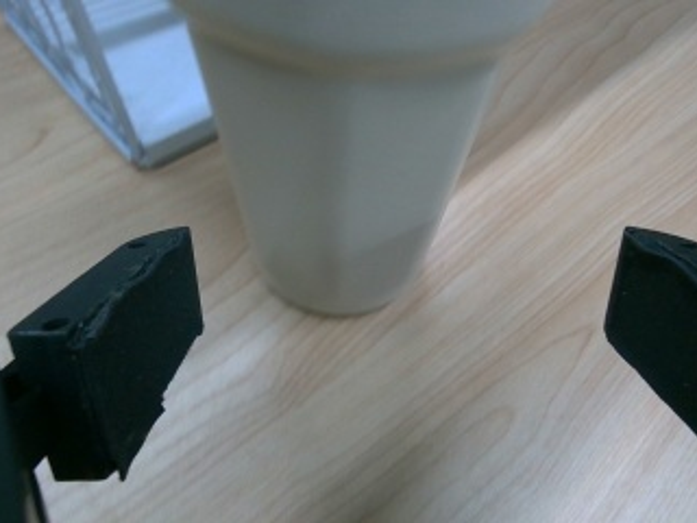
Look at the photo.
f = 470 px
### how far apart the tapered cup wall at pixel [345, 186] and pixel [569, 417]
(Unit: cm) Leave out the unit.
11.0

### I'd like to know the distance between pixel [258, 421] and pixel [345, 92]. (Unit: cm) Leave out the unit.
10.6

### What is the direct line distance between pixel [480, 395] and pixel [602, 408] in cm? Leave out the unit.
4.2

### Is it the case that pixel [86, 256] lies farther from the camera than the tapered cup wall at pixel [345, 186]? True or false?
True.

